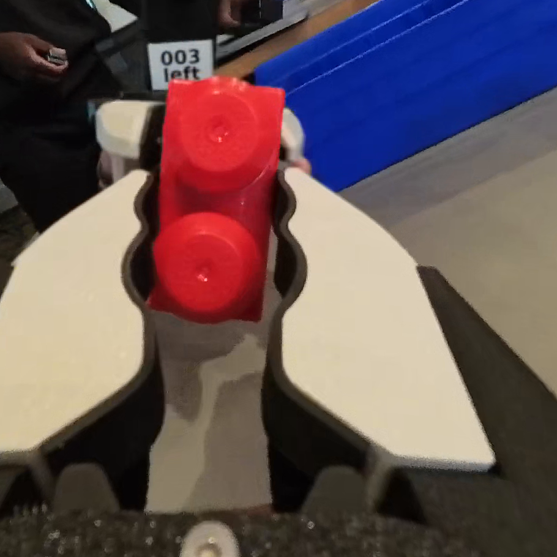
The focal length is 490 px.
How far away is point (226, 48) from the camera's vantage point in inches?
29.57

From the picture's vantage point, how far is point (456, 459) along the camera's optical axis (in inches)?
2.72

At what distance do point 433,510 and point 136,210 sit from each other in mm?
76

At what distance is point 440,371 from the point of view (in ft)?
0.260

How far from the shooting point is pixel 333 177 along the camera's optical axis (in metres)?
0.433

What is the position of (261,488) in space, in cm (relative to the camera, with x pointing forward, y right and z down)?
(23.7, -1.1, 9.1)

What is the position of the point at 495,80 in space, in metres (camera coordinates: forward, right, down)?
(0.409, 0.172, -0.165)

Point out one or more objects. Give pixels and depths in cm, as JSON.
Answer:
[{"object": "red block", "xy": [210, 212], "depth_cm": 11.9}]

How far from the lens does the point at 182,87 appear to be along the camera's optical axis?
10.8cm

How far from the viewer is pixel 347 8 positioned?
0.724m

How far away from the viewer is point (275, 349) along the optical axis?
0.260 feet

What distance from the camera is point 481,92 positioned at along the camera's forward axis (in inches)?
16.22
